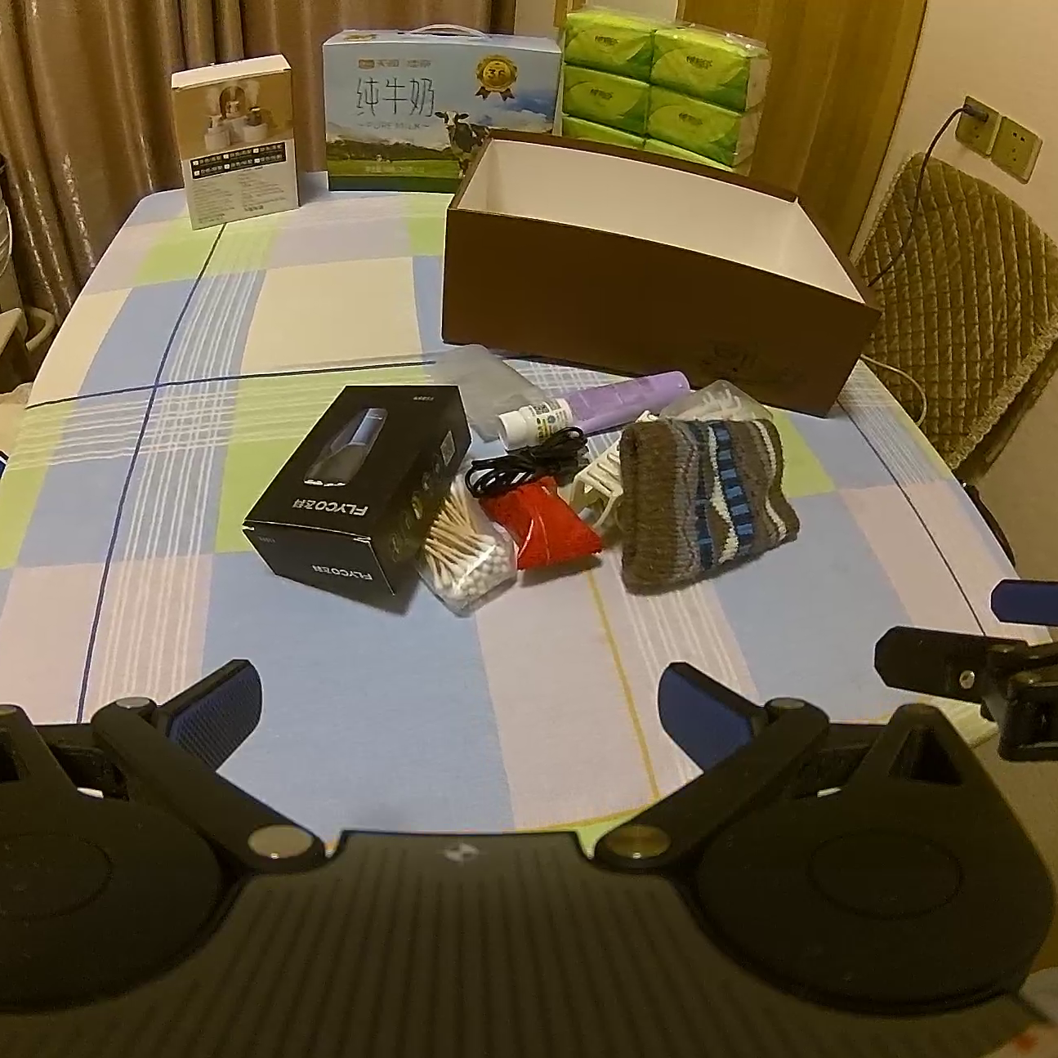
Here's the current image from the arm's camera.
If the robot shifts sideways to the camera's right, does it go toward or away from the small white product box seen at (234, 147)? away from
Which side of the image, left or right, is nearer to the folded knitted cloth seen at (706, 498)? right
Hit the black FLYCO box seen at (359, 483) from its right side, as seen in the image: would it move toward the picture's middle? no
